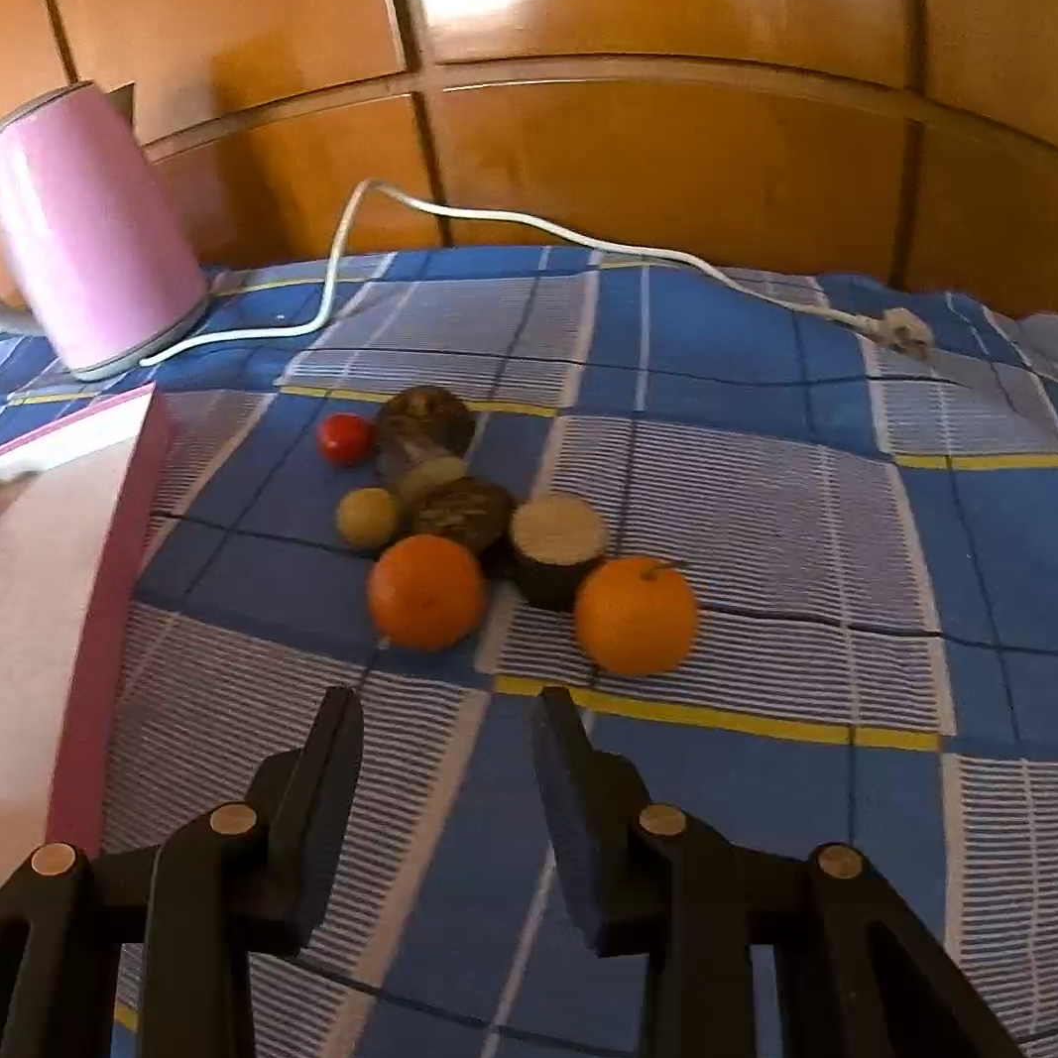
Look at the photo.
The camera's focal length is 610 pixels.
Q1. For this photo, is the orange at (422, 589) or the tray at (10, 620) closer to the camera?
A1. the orange

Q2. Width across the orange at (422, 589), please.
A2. roughly 3.9 centimetres

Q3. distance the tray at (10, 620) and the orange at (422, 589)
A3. roughly 22.4 centimetres

